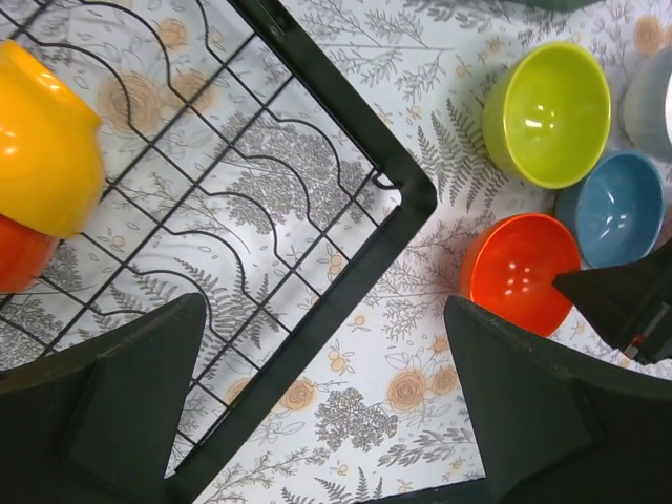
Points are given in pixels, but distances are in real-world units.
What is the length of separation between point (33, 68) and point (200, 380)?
0.23 meters

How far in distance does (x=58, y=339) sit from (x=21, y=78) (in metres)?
0.18

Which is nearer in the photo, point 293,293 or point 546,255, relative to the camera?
point 293,293

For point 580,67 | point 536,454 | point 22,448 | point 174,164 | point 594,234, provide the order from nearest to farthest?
point 22,448, point 536,454, point 174,164, point 580,67, point 594,234

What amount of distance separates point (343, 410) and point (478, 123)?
0.28 m

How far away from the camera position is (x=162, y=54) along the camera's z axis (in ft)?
0.91

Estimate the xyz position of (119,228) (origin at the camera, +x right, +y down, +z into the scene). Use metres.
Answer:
(-0.145, -0.019, 0.284)

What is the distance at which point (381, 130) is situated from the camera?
0.886 feet

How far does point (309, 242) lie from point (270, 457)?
18.7 centimetres

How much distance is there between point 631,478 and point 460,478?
0.42 meters

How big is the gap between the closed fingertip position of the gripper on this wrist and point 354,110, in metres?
0.17

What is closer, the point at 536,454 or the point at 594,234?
the point at 536,454

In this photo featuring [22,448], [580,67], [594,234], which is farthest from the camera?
[594,234]

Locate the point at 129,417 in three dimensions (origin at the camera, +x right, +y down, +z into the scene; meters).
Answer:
(-0.046, 0.038, 0.096)

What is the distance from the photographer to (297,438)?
1.162 feet

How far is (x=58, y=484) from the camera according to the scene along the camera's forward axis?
7.3 cm

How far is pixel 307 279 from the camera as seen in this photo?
335 mm

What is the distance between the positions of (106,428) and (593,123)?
1.325 feet

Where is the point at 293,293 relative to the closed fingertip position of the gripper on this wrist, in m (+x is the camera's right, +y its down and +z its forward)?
(-0.026, 0.012, 0.184)

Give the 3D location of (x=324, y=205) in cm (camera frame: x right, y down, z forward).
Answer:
(-0.2, -4.0, 33.0)

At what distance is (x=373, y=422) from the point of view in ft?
1.24

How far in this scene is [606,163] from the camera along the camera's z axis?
0.38 m

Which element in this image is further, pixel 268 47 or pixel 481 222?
pixel 481 222

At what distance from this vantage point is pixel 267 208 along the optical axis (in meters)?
0.32

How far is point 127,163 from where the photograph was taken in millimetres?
280

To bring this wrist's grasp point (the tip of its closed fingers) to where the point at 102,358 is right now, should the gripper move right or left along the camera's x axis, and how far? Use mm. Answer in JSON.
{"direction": "left", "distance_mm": 46}

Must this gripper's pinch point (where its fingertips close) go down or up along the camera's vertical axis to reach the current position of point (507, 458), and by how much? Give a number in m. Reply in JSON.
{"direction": "down", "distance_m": 0.031}
